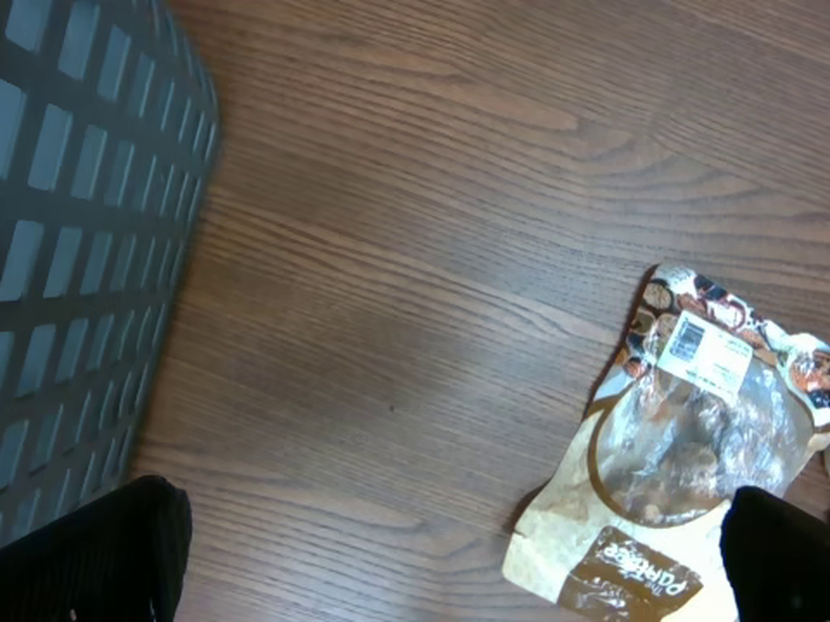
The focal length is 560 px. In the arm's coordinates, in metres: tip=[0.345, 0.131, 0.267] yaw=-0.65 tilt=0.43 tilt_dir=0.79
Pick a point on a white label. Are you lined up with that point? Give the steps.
White label: at (704, 356)
Spot straight below the gripper: (426, 351)
Error right in the image ~ 0.172 m
Error up in the image ~ 0.000 m
Image right, in the arm's axes = (cos(yaw), sin(yaw)) = (cos(-0.65), sin(-0.65)) = (0.796, -0.605)
Image up, in the arm's axes = (-sin(yaw), cos(yaw)) = (0.605, 0.796)
Move = error right * image right + error up * image up = 0.172 * (0.796, -0.605) + 0.000 * (0.605, 0.796) = (0.137, -0.104) m
New position = tip + move = (0.345, 0.131) + (0.137, -0.104) = (0.482, 0.027) m
Length of the move = sqrt(0.137**2 + (-0.104)**2) = 0.172 m
Lined up (within 0.02 m)? 0.172 >= 0.02, so no
